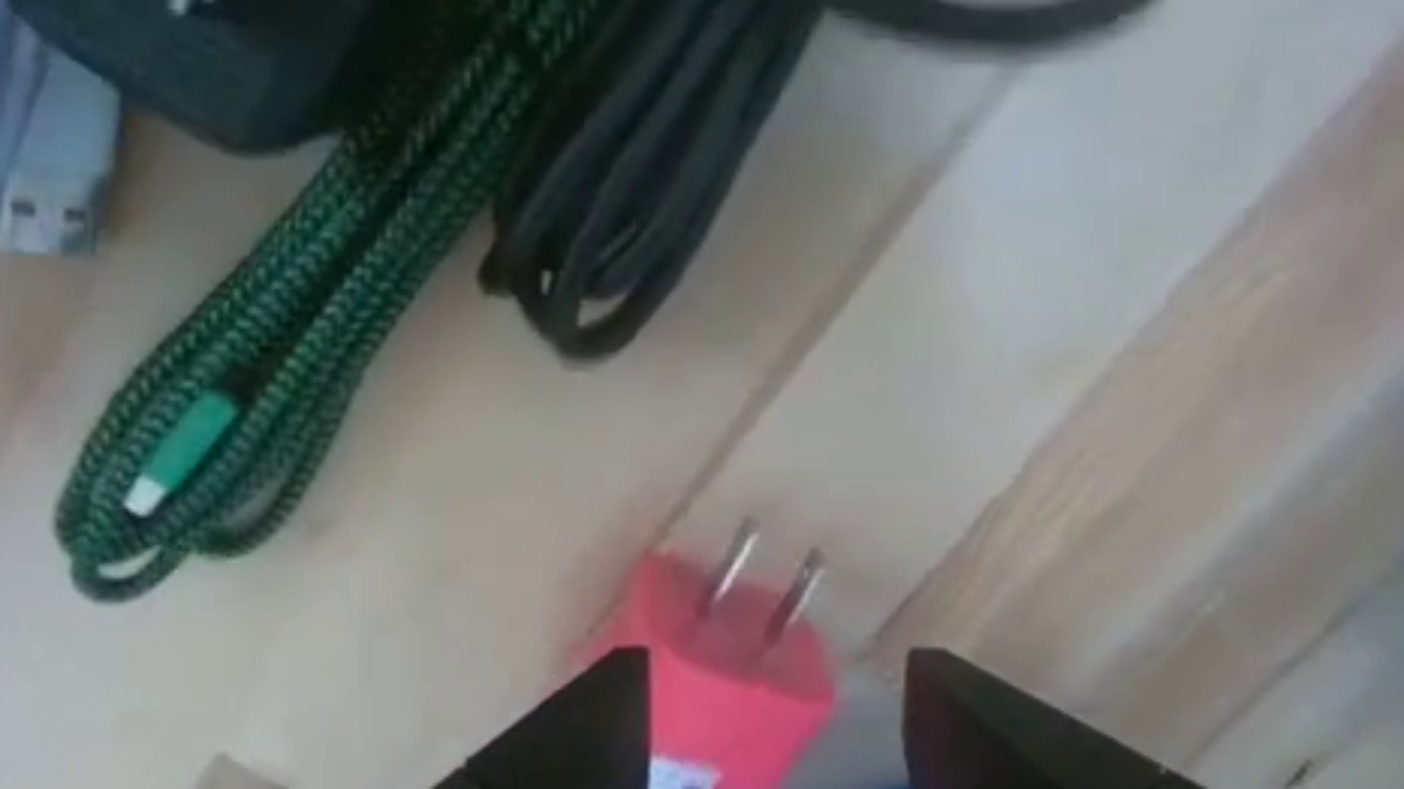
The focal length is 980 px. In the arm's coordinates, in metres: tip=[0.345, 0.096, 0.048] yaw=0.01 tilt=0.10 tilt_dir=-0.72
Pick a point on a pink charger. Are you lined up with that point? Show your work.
Pink charger: at (739, 670)
Going straight down, the gripper lands at: (724, 480)
Error right in the image ≈ 0.000 m
Error up in the image ≈ -0.021 m
Image right, in the arm's axes = (cos(yaw), sin(yaw)) = (cos(0.01), sin(0.01)) = (1.000, 0.010)
Image up, in the arm's axes = (-sin(yaw), cos(yaw)) = (-0.010, 1.000)
Move = error right * image right + error up * image up = 0.000 * (1.000, 0.010) + (-0.021) * (-0.010, 1.000) = (0.000, -0.021) m
New position = tip + move = (0.345, 0.096) + (0.000, -0.021) = (0.345, 0.075) m
Distance to move = sqrt(0.000^2 + (-0.021)^2) = 0.021 m
Lined up (within 0.02 m)? 0.021 >= 0.02, so no
